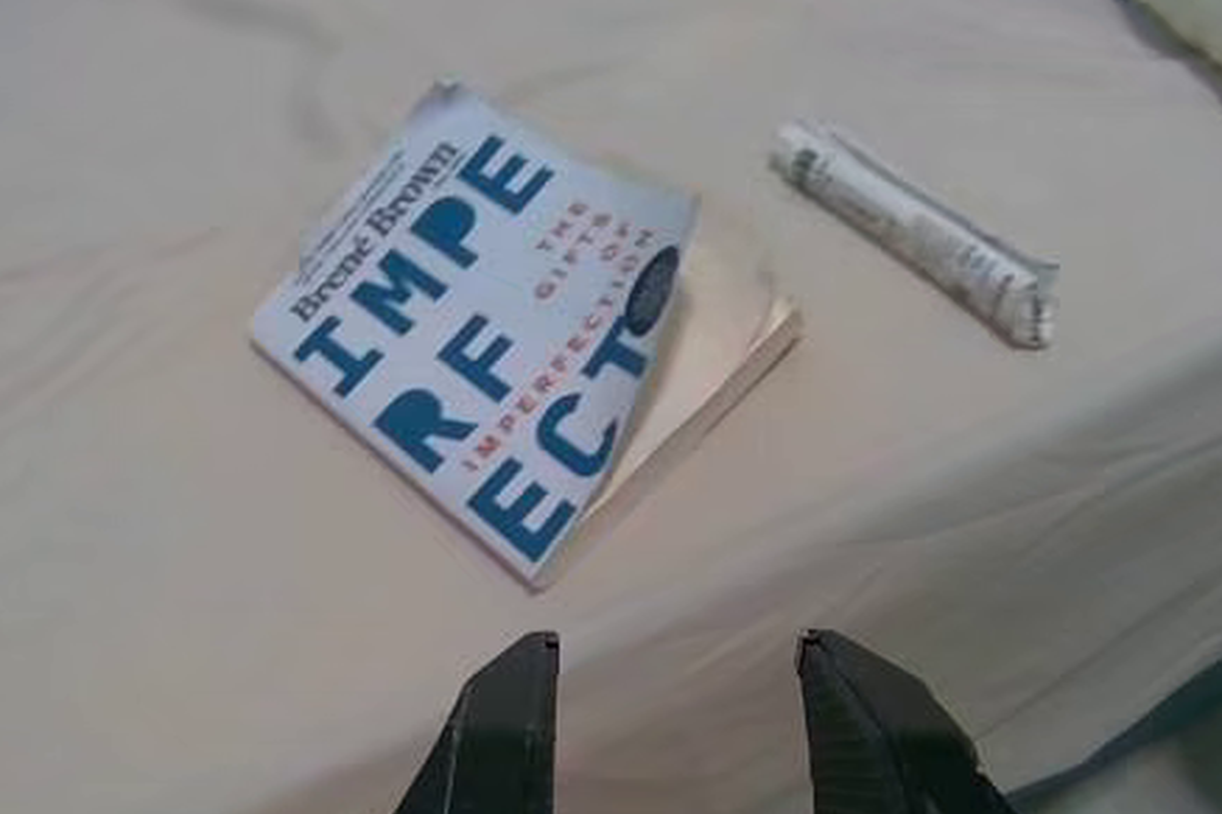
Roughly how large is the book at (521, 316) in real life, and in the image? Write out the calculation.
Physical span ≈ 14.8 cm
Edges: (391, 466), (640, 182)
Apparent span = √((640 - 391)² + (466 - 182)²) = 378 px
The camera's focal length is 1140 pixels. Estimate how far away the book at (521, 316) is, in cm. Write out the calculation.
Depth = focal length × physical span / apparent span = 1140 × 14.8 / 378 = 44.6 cm
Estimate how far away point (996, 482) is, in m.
0.40
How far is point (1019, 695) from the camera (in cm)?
48.3
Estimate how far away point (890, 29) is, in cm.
51.1
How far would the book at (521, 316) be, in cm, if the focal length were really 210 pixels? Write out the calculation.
Depth = focal length × physical span / apparent span = 210 × 14.8 / 378 = 8.2 cm
